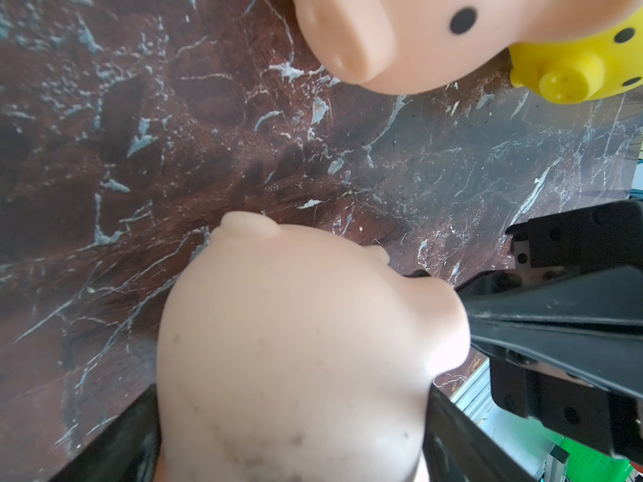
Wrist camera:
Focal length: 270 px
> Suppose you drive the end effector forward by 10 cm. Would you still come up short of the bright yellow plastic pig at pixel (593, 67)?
Yes.
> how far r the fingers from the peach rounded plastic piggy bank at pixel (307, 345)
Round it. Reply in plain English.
Distance is 3 cm.
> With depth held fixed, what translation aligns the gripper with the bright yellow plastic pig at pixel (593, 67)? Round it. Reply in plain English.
About 19 cm right and 10 cm up.
